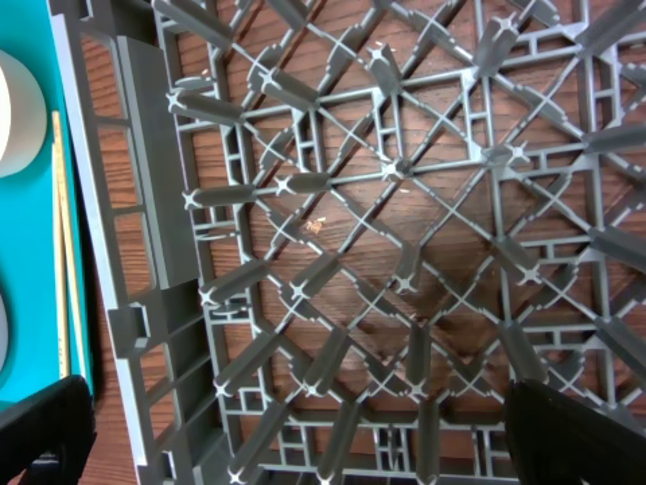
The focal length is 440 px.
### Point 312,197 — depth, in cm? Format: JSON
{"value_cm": 28.8}

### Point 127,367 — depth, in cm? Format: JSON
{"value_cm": 24.1}

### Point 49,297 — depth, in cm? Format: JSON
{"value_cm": 37.3}

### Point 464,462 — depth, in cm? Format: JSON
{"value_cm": 30.1}

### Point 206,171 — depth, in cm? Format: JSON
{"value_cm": 31.8}

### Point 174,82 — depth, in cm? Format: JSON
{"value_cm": 30.3}

